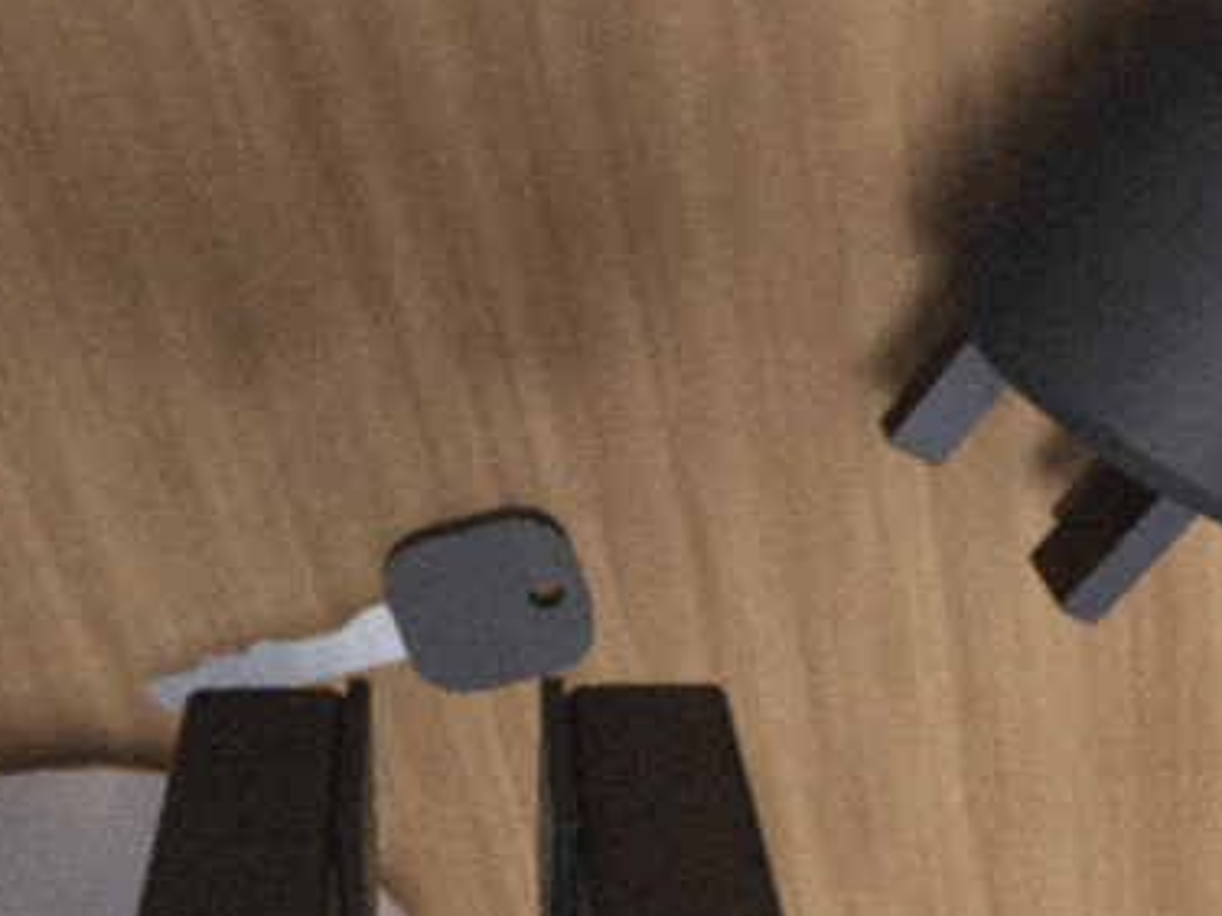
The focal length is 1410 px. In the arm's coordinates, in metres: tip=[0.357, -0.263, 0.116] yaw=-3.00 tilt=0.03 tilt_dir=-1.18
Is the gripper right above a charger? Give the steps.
Charger: at (1220, 301)
Going straight down, the gripper lands at: (455, 413)
Error right in the picture ≈ 0.059 m
Error up in the picture ≈ 0.029 m
Picture right, in the arm's axes = (cos(yaw), sin(yaw)) = (cos(-3.00), sin(-3.00)) = (-0.990, -0.141)
Picture up, in the arm's axes = (-sin(yaw), cos(yaw)) = (0.141, -0.990)
Move = error right × picture right + error up × picture up = 0.059 × (-0.990, -0.141) + 0.029 × (0.141, -0.990) = (-0.054, -0.037) m
Goal = tip + move = (0.357, -0.263) + (-0.054, -0.037) = (0.303, -0.300) m
Distance to move = √((-0.054)² + (-0.037)²) = 0.065 m
Lined up (within 0.02 m)? 0.065 ≥ 0.02, so no
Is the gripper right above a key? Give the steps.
Key: at (431, 617)
Going straight down, the gripper lands at: (455, 413)
Error right in the picture ≈ -0.003 m
Error up in the picture ≈ -0.025 m
Picture right, in the arm's axes = (cos(yaw), sin(yaw)) = (cos(-3.00), sin(-3.00)) = (-0.990, -0.141)
Picture up, in the arm's axes = (-sin(yaw), cos(yaw)) = (0.141, -0.990)
Move = error right × picture right + error up × picture up = -0.003 × (-0.990, -0.141) + (-0.025) × (0.141, -0.990) = (-0.001, 0.025) m
Goal = tip + move = (0.357, -0.263) + (-0.001, 0.025) = (0.356, -0.238) m
Distance to move = √((-0.001)² + 0.025²) = 0.025 m
Lined up (within 0.02 m)? 0.025 ≥ 0.02, so no
